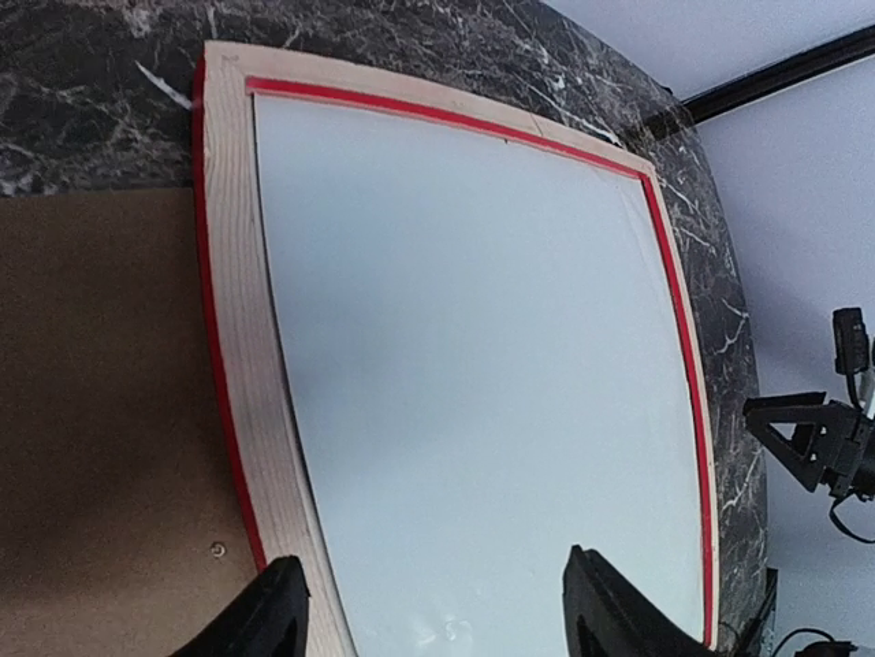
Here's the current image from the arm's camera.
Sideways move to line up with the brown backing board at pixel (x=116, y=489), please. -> Left by 9.2 cm.
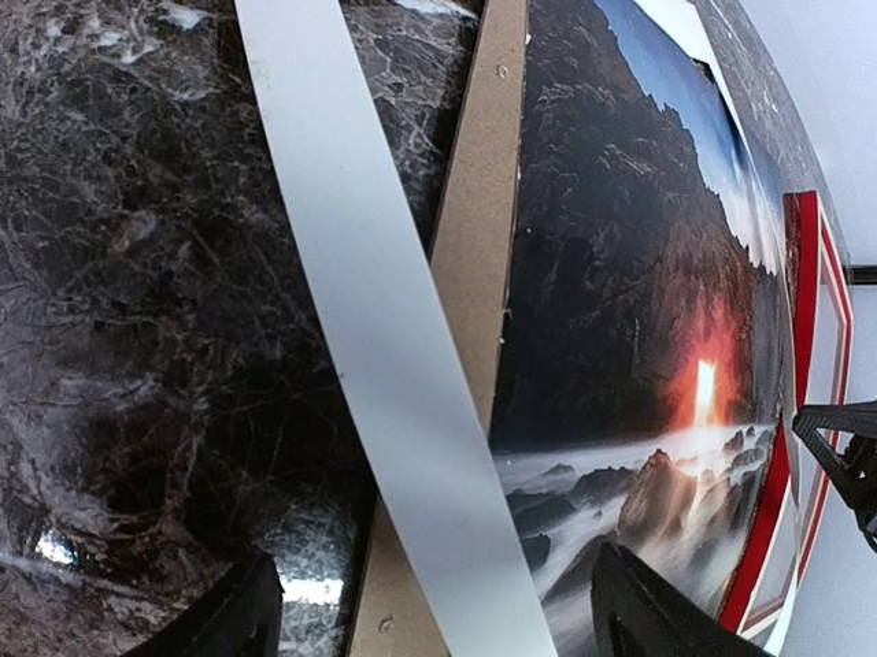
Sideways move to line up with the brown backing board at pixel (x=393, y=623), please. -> Left by 1.2 cm.
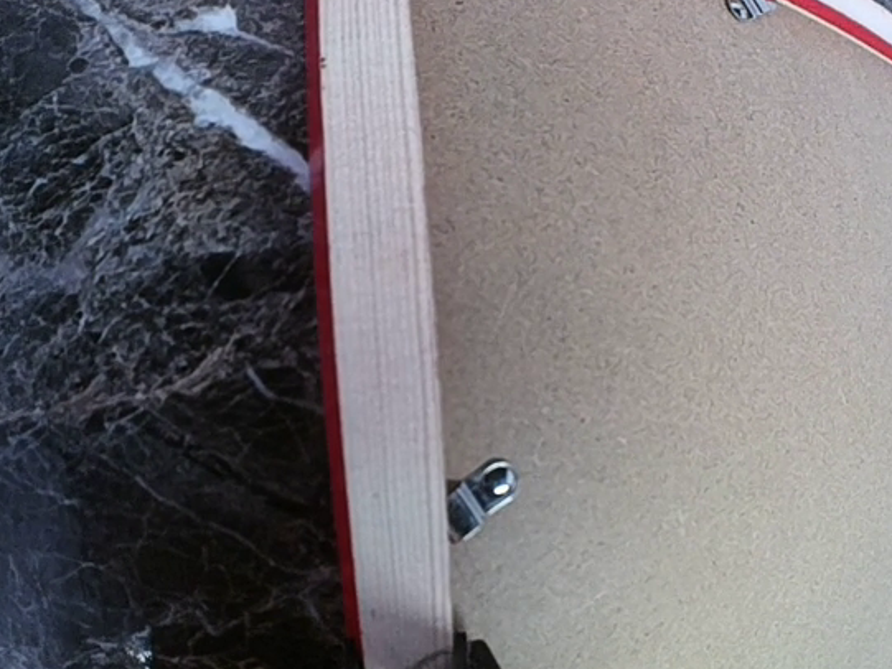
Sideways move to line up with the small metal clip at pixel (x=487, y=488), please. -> Right by 1.5 cm.
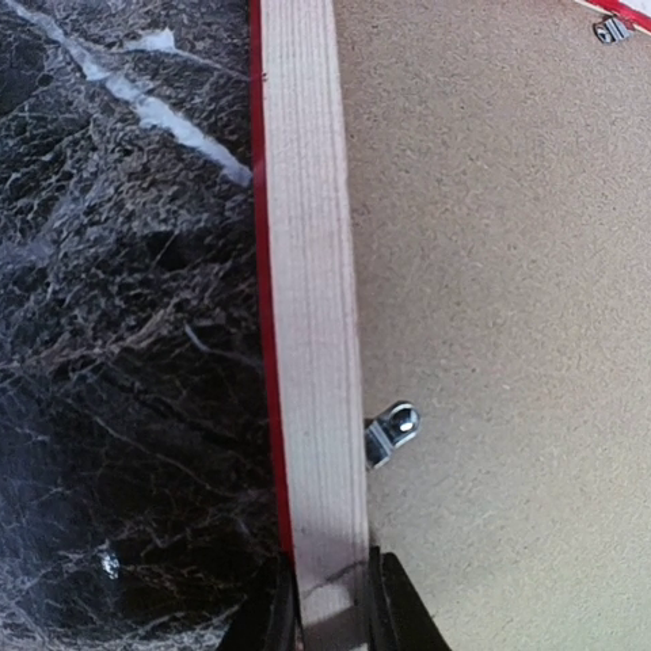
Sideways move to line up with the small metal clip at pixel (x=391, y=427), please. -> Right by 1.4 cm.
